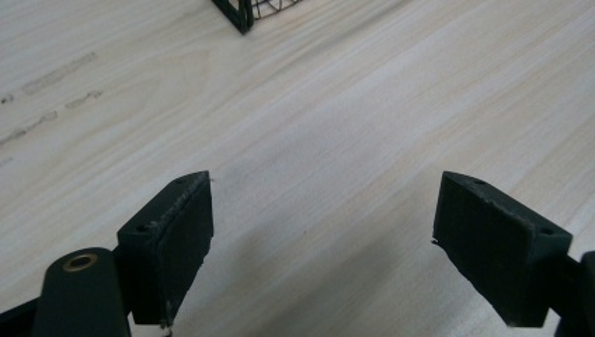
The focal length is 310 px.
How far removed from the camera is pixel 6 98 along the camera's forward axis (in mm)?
156

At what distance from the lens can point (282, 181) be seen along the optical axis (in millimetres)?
135

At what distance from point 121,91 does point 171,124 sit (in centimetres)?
3.6

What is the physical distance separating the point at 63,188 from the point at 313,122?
0.386 feet

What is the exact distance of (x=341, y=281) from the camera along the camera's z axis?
11.8 cm

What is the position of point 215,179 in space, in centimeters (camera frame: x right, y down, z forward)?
(-3.7, 0.5, 13.6)

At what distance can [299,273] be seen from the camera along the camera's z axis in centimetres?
12.0

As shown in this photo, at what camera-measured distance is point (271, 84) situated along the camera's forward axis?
0.155 meters

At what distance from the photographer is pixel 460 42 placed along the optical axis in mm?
163

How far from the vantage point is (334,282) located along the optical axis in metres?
0.118

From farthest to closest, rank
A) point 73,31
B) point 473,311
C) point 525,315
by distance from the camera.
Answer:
point 73,31, point 473,311, point 525,315

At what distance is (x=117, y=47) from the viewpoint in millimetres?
167

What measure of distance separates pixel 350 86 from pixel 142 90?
0.106 m

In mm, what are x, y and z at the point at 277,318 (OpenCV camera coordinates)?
(-8, 56, 114)

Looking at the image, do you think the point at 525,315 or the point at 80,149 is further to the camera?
the point at 80,149

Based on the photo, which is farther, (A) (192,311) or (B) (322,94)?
(B) (322,94)

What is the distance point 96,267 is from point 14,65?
173 mm

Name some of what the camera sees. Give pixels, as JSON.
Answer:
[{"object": "basket", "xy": [242, 13]}]
